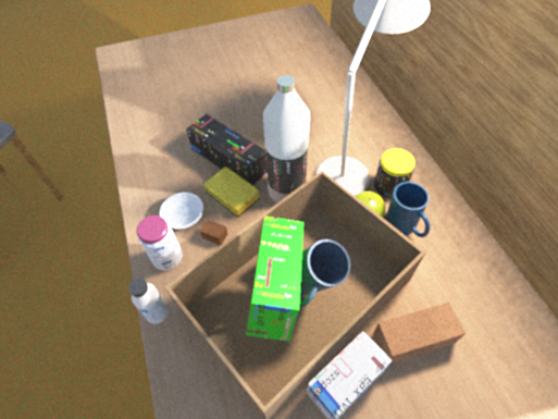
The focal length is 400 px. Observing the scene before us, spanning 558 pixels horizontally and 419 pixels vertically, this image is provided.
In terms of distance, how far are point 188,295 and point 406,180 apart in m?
0.513

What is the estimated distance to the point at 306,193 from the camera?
83.3cm

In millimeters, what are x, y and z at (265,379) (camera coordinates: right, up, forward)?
(-22, -298, 715)

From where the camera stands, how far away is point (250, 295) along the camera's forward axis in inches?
31.68

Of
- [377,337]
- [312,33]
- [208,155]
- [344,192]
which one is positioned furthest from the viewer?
[312,33]

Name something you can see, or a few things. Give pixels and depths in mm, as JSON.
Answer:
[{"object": "block", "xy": [213, 232], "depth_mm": 856}, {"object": "mug", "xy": [324, 268], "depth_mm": 761}, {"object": "box", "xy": [347, 377], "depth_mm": 646}, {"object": "sponge", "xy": [232, 192], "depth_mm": 917}]

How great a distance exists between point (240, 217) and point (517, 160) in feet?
1.993

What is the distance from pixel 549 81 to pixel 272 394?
74.5 centimetres

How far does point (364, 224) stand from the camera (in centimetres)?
81.4

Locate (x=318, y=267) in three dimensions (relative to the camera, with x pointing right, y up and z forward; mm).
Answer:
(75, -110, 768)

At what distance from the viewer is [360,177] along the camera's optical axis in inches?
37.31

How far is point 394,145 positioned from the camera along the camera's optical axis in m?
1.029

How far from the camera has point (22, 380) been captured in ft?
4.972

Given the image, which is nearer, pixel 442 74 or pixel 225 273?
pixel 225 273

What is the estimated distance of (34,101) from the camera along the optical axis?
2400 millimetres

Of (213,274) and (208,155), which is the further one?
(208,155)

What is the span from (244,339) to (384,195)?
1.458ft

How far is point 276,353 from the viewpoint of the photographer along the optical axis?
29.14 inches
